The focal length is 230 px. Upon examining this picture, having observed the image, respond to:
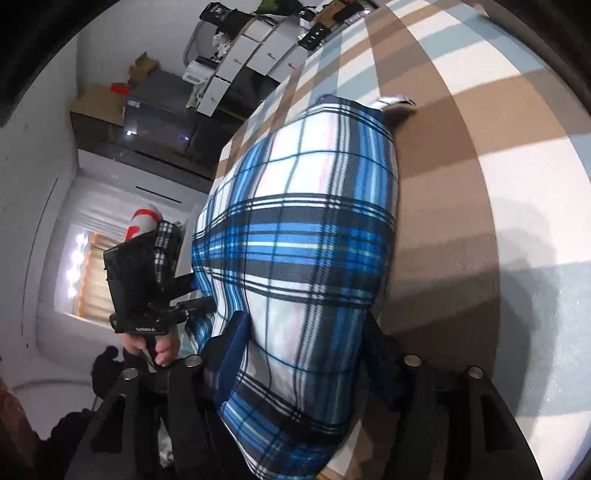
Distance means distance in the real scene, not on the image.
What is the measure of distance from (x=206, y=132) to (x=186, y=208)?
1.62 meters

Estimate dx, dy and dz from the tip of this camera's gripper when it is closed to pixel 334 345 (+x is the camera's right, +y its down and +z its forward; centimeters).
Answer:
(1.4, 0.5, -3.0)

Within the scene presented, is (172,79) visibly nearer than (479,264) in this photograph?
No

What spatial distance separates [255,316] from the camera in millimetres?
117

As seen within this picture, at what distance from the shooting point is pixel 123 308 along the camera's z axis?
0.541ft

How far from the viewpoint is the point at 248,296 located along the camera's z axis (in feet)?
0.40

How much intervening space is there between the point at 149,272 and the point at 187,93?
1912 mm

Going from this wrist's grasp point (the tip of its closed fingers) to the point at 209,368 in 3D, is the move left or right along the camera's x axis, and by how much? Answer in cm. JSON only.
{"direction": "left", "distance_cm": 3.6}

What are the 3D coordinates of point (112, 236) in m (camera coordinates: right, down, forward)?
(-2.561, -0.264, 2.317)

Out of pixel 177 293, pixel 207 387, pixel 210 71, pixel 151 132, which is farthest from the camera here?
pixel 151 132

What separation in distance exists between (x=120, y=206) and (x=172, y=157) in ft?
4.07

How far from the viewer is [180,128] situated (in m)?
1.45

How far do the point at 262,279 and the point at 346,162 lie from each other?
0.07m

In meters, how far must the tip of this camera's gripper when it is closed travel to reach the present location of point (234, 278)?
0.05

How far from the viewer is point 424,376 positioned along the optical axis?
6.3 centimetres

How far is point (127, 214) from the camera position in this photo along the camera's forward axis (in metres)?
2.37

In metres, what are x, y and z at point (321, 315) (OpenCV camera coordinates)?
(0.009, 0.027, 0.100)

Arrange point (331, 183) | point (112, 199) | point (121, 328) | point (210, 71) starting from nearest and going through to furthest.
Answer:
point (331, 183)
point (121, 328)
point (210, 71)
point (112, 199)

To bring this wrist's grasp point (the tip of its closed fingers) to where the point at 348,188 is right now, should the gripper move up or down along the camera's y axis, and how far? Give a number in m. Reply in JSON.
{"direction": "up", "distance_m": 0.069}

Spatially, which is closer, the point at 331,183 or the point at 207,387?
the point at 207,387

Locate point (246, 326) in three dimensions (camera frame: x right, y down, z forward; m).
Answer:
(-0.029, 0.038, 0.115)

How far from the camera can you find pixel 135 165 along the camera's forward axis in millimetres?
1924

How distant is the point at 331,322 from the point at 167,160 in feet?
8.20

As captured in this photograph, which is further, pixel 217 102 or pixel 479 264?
pixel 217 102

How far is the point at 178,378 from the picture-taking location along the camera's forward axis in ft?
0.22

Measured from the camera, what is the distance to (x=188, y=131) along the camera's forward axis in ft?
4.90
